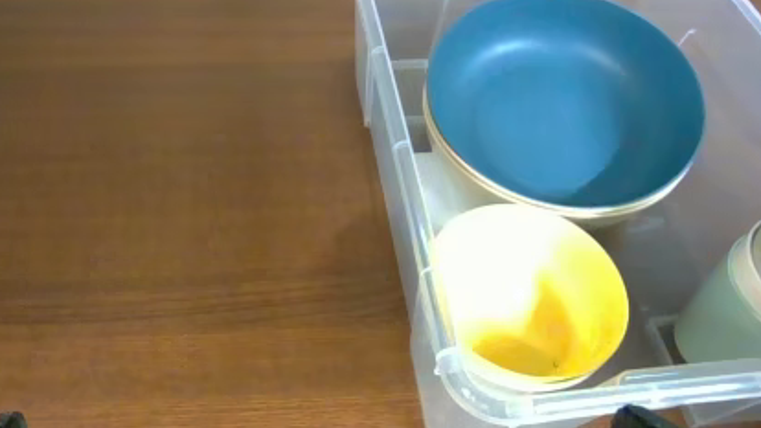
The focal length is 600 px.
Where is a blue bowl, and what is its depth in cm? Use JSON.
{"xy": [565, 100], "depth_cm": 49.5}
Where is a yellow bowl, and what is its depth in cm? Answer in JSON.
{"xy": [532, 294], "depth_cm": 40.7}
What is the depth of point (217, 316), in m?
0.415
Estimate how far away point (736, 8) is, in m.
0.425
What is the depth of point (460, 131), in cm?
47.7
